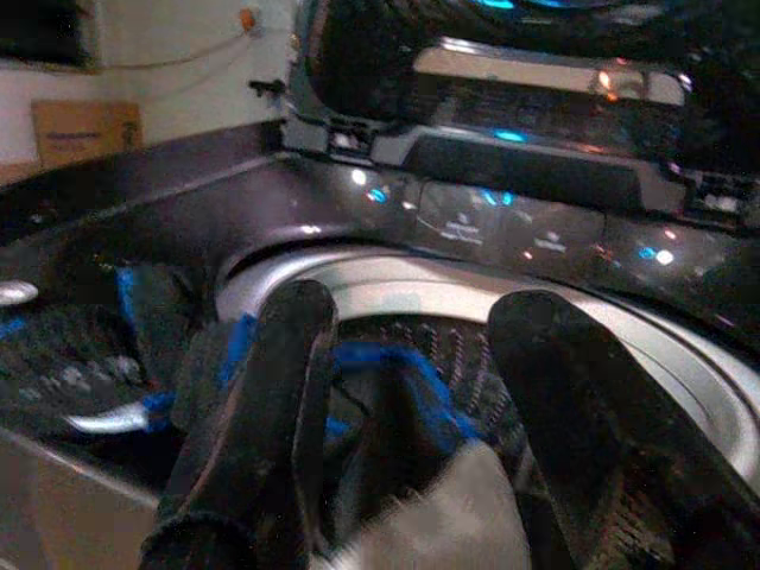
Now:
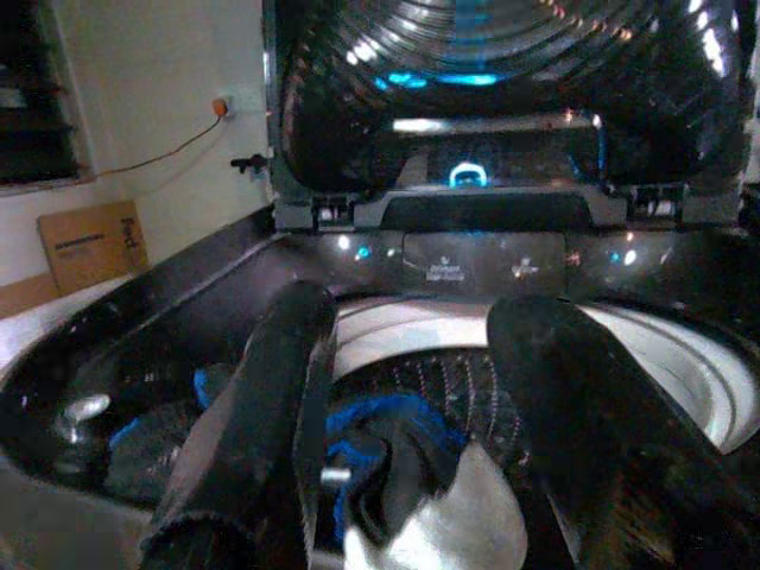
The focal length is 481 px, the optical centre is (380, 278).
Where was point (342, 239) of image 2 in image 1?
[356, 172]
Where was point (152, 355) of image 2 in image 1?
[108, 251]
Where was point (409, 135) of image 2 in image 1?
[455, 65]
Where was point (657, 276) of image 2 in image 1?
[698, 280]
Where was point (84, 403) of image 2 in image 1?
[2, 288]
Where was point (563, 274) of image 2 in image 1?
[593, 260]
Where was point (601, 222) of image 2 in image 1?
[651, 207]
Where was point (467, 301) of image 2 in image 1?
[478, 269]
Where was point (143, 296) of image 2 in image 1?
[110, 180]
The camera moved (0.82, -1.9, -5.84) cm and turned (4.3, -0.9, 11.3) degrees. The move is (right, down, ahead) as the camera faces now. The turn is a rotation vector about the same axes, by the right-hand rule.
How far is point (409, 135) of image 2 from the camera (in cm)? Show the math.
Same point in image 1: (455, 65)
Lens distortion: small
Corrected for the turn = (455, 65) rotated by (-4.3, 0.9, -11.3) degrees = (422, 95)
Parallax in y = 95 - 135 = -40 px
Pixels from centre = 95 - 278 = -183 px
Depth = (focal length * move down - pixels from centre * move ahead) / parallax = (481 * (-1.9) - (-183) * (-5.84)) / (-40) = (-913.9 - 1068.72) / (-40) = -1982.62 / (-40) = 49.6 cm
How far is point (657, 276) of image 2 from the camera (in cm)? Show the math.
Same point in image 1: (698, 280)
Lens distortion: small
Corrected for the turn = (698, 280) rotated by (-4.3, 0.9, -11.3) degrees = (706, 252)
Parallax in x = 706 - 657 = 49 px
Pixels from centre = 706 - 380 = 326 px
Depth = (focal length * move right - pixels from centre * move ahead) / parallax = (481 * 0.82 - 326 * (-5.84)) / 49 = (394.42 - (-1903.84)) / 49 = 2298.26 / 49 = 46.9 cm
